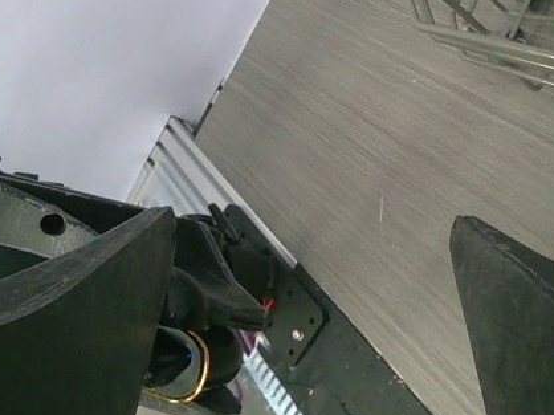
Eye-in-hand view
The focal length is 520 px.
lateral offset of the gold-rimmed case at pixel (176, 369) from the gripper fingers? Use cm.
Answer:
Left 3.9 centimetres
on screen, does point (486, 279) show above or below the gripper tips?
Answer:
Below
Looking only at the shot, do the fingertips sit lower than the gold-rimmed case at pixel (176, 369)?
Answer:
No
